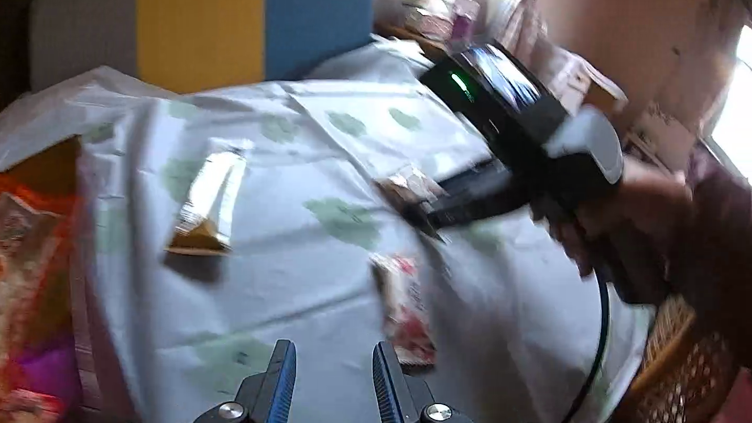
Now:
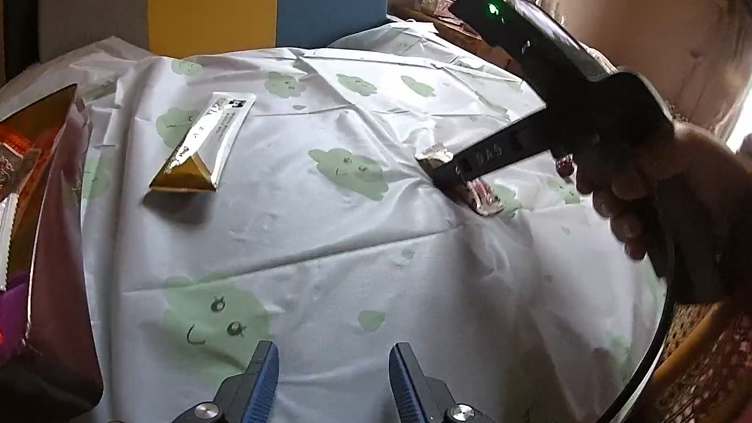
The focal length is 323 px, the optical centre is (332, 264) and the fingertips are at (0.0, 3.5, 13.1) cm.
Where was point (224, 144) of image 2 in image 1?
[228, 200]
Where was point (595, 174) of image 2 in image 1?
[556, 222]
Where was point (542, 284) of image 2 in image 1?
[518, 315]
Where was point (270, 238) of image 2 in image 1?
[279, 292]
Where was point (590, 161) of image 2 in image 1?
[551, 211]
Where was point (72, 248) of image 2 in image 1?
[97, 305]
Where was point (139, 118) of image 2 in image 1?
[143, 170]
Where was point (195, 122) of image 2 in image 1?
[197, 174]
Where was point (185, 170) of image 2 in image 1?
[197, 231]
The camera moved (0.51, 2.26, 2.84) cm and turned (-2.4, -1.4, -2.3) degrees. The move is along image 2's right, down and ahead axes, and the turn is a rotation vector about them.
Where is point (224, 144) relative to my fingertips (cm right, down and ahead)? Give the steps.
Same point in image 1: (228, 200)
Lens distortion: too large to triangulate
Depth: about 20.9 cm
Right of the camera: about -7.6 cm
Down from the camera: about -8.5 cm
Offset = (right, down, depth) - fingertips = (-7.6, -8.5, 20.9) - (0.0, 3.5, 13.1) = (-7.6, -12.0, 7.8) cm
Would closing now pinch that exact spot? no
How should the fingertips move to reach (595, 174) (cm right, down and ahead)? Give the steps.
Same point in image 1: (556, 222)
Lens distortion: too large to triangulate
Depth: about 12.4 cm
Right of the camera: about 14.0 cm
Down from the camera: about -4.8 cm
Offset = (right, down, depth) - fingertips = (14.0, -4.8, 12.4) - (0.0, 3.5, 13.1) = (14.0, -8.3, -0.7) cm
Would closing now pinch that exact spot? no
